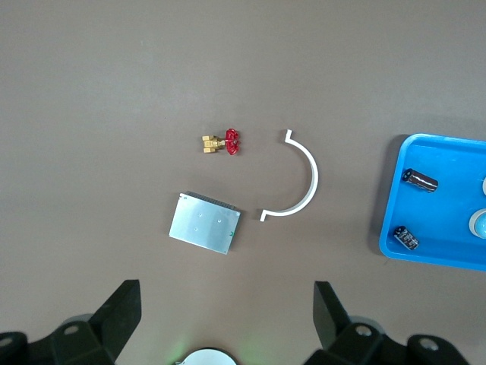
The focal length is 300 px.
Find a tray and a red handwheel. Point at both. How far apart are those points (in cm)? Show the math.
Tray: at (436, 217), depth: about 62.6 cm
Red handwheel: at (231, 140), depth: about 57.6 cm
Gap in the image plane: about 46.3 cm
Depth gap = 62.6 - 57.6 = 5.0 cm
Straight-line distance = sqrt(gap in the image plane^2 + depth gap^2) = sqrt(46.3^2 + 5.0^2) = 46.6 cm
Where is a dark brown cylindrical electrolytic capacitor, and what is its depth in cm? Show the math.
Position in the image: (412, 176)
Edges: (403, 173), (436, 187)
Span in pixels = sqrt((436 - 403)^2 + (187 - 173)^2) = 36 px
Physical span: about 7.0 cm
Depth = focal length * physical span / span in pixels = 300 * 7.0 / 36 = 58.3 cm
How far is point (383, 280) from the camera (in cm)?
66.0
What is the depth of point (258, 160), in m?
0.624
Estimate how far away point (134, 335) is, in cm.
71.1
